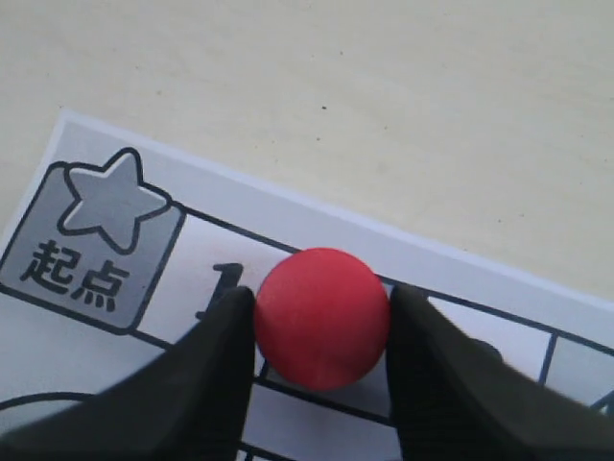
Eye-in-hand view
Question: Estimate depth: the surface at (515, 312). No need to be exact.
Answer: 0.17 m.

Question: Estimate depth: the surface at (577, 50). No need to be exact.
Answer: 0.20 m.

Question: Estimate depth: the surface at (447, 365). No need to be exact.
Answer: 0.08 m.

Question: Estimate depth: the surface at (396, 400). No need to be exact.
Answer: 0.11 m.

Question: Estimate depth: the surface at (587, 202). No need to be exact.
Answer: 0.18 m.

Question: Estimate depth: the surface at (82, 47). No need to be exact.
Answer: 0.19 m.

